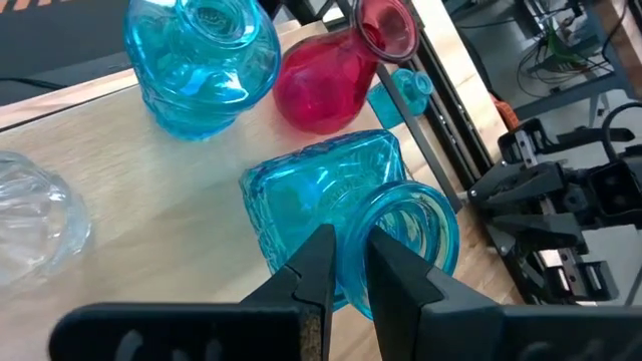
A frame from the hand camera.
- In this picture, how far from the camera is point (346, 42)?
- 0.186 m
- Which is at a greater distance from the camera, point (69, 155) or point (577, 293)?
- Point (577, 293)
- Does point (577, 210) appear closer to the camera than point (50, 289) in this picture?
- No
